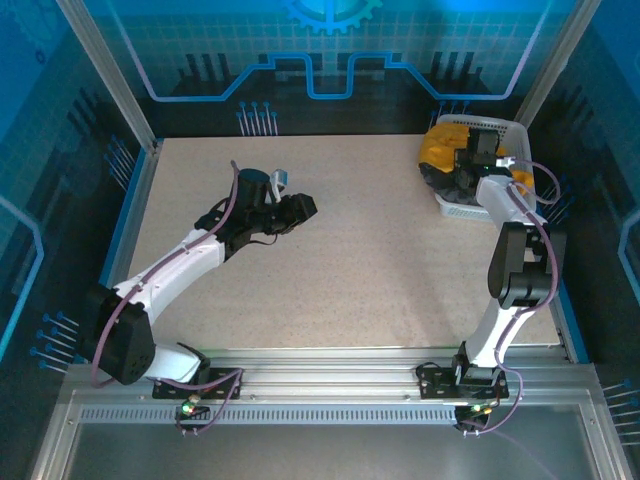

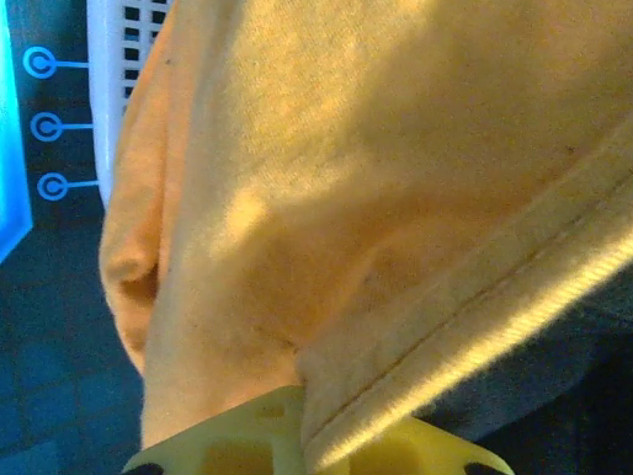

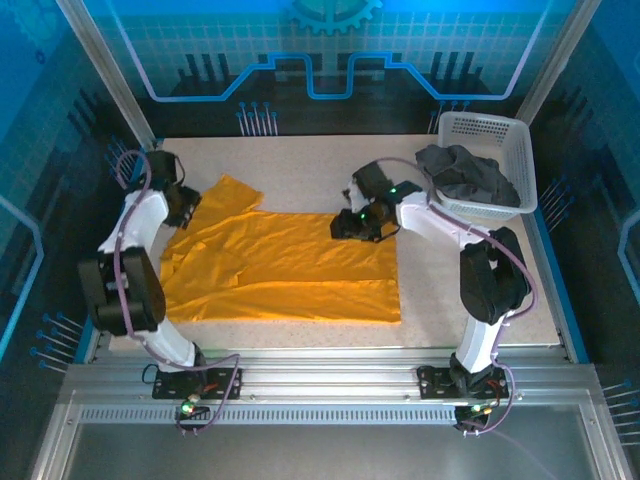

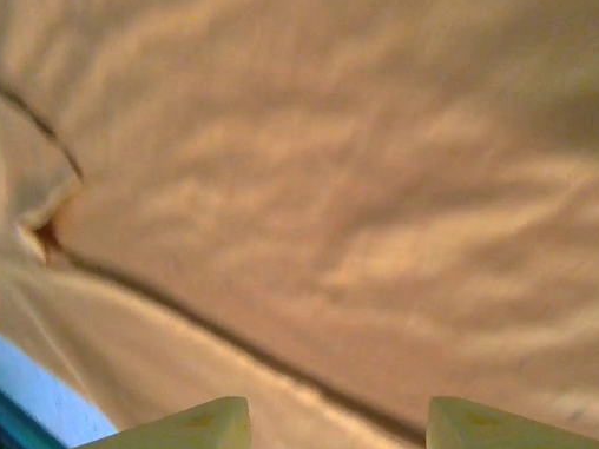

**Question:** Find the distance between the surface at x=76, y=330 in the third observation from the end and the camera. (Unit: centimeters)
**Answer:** ~32.7 cm

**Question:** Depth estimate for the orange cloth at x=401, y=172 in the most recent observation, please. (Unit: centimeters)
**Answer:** ~18.0 cm

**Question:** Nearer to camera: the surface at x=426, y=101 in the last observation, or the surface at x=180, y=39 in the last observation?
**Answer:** the surface at x=426, y=101 in the last observation

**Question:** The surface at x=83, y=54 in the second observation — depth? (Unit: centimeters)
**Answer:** ~28.4 cm

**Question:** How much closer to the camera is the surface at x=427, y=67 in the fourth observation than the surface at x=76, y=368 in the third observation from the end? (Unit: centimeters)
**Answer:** 16.6 cm

